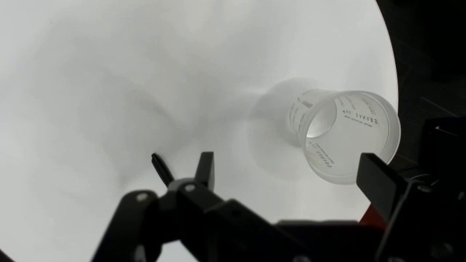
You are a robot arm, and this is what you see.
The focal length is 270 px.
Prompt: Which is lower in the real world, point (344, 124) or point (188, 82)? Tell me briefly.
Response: Of point (344, 124) and point (188, 82), point (188, 82) is lower.

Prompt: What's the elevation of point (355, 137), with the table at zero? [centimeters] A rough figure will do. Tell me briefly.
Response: Point (355, 137) is 6 centimetres above the table.

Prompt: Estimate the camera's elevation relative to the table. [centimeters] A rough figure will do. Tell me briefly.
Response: The lens's height over the table is 34 centimetres.

